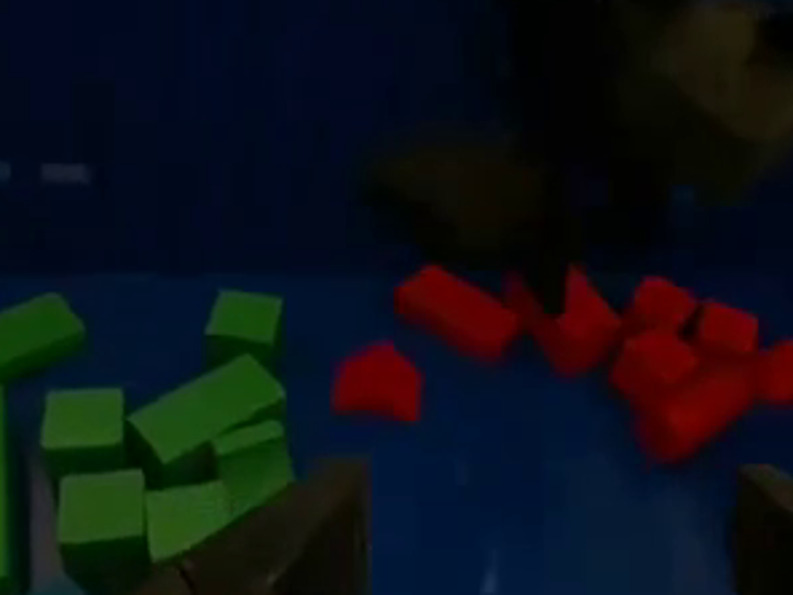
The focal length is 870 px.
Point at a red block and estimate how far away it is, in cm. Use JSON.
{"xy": [443, 304], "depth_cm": 44.4}
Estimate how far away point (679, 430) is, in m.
0.406
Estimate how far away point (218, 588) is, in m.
0.071
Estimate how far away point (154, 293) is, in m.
0.434
